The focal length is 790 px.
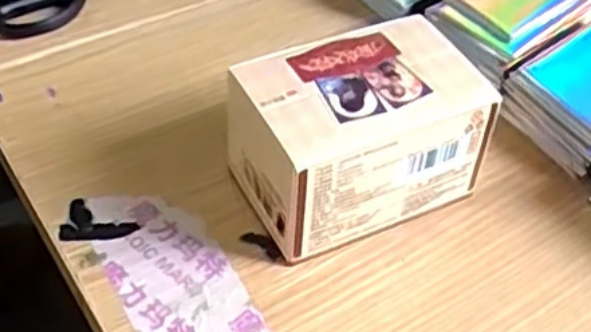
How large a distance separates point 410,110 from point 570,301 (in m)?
0.112

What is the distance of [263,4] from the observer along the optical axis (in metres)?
0.484

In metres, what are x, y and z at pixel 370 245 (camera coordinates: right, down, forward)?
(0.034, 0.036, 0.360)

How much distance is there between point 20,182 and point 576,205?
271mm

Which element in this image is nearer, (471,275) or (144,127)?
(471,275)

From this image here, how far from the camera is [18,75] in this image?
43.0 cm

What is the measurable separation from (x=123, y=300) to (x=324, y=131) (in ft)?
0.365

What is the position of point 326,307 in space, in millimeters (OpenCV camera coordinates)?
(13, 60, 338)

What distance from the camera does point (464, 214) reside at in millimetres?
377

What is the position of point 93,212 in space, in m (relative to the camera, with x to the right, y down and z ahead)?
(-0.093, 0.021, 0.367)

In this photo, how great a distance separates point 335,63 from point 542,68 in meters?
0.134

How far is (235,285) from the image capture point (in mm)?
344

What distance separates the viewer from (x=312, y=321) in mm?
333

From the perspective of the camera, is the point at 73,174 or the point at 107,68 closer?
the point at 73,174

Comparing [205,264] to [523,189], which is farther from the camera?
[523,189]

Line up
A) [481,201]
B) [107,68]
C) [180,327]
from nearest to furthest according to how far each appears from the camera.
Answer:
[180,327]
[481,201]
[107,68]

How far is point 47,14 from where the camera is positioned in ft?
1.528

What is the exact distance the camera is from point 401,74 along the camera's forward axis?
1.121ft

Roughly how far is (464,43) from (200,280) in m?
0.198

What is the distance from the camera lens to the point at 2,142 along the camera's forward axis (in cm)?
40.3

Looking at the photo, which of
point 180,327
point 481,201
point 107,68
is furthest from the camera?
point 107,68

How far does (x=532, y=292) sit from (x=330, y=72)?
0.132 meters

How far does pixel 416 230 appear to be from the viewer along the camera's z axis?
1.209 ft
